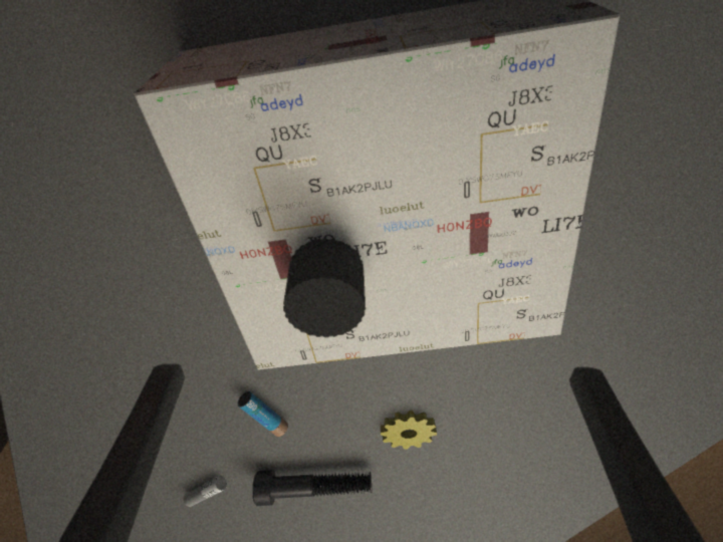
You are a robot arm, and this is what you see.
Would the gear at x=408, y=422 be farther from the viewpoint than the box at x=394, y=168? yep
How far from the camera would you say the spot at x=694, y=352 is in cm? 35.7 cm
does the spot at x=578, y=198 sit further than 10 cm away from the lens yep
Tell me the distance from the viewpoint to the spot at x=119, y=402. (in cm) 37.8 cm
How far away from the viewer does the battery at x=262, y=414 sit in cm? 37.2 cm
